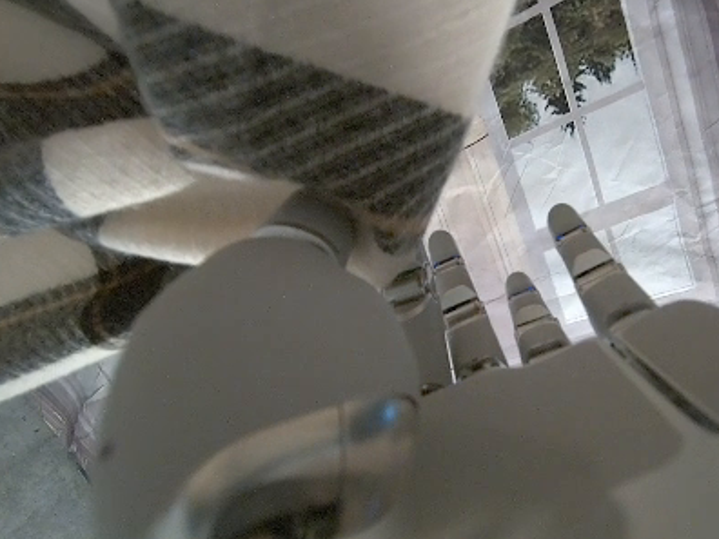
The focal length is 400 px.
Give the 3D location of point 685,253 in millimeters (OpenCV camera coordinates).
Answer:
(425, -20, 458)

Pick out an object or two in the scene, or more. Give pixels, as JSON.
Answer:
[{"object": "striped cloth", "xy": [137, 140]}]

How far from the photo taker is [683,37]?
0.406 metres

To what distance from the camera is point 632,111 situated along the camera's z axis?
440 mm

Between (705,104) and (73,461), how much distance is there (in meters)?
1.279

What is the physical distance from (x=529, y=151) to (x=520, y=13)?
0.482 ft

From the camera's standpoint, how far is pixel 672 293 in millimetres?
476

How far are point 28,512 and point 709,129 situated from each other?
4.289 feet

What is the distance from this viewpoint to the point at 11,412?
0.956m

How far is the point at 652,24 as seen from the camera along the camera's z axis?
0.415 meters

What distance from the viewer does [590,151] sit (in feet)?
1.529

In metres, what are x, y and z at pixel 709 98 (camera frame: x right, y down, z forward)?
(0.409, -0.185, 0.409)

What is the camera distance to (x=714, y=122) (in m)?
0.412

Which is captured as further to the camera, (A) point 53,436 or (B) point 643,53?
(A) point 53,436

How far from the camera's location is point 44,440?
98.4cm

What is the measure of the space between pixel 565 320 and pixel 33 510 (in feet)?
3.515

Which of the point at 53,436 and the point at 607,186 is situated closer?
the point at 607,186

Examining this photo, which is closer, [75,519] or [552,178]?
[552,178]
